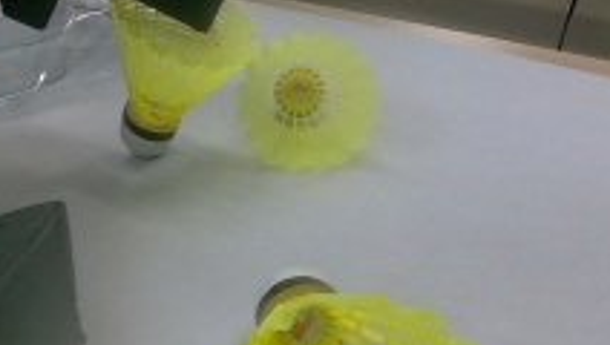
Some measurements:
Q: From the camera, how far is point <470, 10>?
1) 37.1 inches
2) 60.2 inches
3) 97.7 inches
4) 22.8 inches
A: 2)
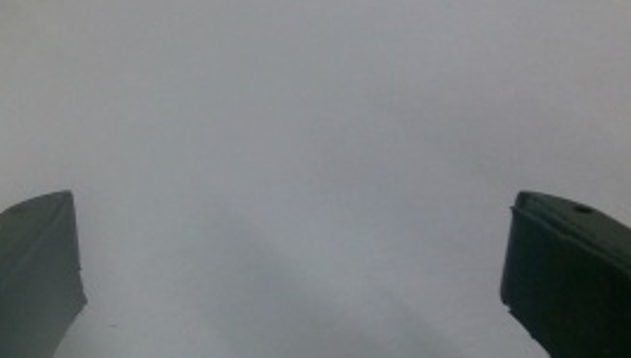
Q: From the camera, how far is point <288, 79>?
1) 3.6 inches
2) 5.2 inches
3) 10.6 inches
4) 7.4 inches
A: 4)
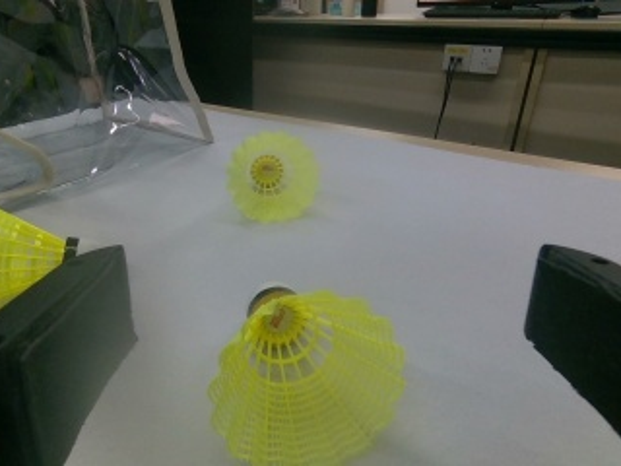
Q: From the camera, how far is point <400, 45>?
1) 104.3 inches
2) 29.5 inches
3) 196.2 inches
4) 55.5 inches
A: 4)
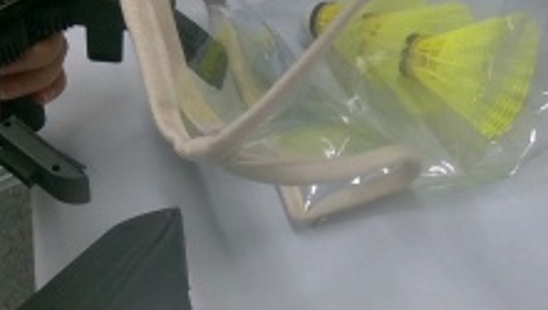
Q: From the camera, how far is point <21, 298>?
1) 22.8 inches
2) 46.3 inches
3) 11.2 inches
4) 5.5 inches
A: 2)
